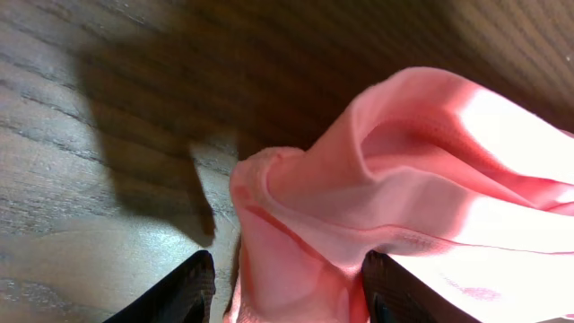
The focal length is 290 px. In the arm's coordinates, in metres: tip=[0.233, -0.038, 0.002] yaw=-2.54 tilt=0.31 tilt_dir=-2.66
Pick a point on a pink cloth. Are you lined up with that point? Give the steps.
Pink cloth: pixel (431, 182)
Spot straight below the gripper: (286, 264)
Error right in the image: about 0.051 m
Error up in the image: about 0.023 m
Image right, in the arm's axes = (cos(yaw), sin(yaw)) = (cos(-2.54), sin(-2.54)) = (-0.824, -0.566)
Image up, in the arm's axes = (-sin(yaw), cos(yaw)) = (0.566, -0.824)
Move = error right * image right + error up * image up = 0.051 * (-0.824, -0.566) + 0.023 * (0.566, -0.824) = (-0.029, -0.048) m
Goal = tip + move = (0.233, -0.038) + (-0.029, -0.048) = (0.204, -0.086) m
Length of the move = sqrt((-0.029)^2 + (-0.048)^2) = 0.056 m
Lined up (within 0.02 m)? 0.056 >= 0.02, so no
